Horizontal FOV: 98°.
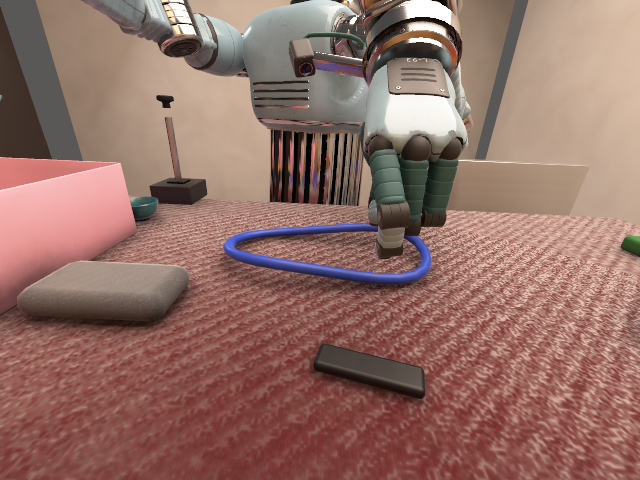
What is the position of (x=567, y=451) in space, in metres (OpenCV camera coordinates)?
(0.182, 0.155, 0.205)

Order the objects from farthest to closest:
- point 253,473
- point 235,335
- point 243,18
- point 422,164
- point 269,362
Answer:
1. point 243,18
2. point 235,335
3. point 269,362
4. point 253,473
5. point 422,164

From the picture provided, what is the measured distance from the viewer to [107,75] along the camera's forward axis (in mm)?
2325

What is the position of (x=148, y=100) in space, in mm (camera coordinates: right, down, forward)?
(-1465, -1192, 2393)

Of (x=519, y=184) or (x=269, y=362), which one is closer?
(x=269, y=362)

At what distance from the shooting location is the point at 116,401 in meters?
0.227

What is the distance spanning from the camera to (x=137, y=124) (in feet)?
8.115

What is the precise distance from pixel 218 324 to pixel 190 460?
0.137 m

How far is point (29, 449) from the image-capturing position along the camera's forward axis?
19.3 cm

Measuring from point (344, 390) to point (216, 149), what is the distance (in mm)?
2665

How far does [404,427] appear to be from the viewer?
0.217 metres

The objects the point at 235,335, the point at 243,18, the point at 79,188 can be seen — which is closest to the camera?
the point at 235,335

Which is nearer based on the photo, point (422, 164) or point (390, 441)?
point (422, 164)

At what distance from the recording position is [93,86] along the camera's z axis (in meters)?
2.361

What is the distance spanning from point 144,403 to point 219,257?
25.4 centimetres

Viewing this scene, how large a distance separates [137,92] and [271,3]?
4.330ft

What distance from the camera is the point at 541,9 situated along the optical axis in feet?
5.215

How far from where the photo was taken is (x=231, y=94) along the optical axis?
235.6 cm

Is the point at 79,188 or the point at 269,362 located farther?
the point at 79,188

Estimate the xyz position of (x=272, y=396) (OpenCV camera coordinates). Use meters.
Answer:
(-0.040, 0.132, 0.236)

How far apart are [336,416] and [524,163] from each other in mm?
950

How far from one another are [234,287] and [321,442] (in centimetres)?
22.7

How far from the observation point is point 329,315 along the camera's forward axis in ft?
1.099
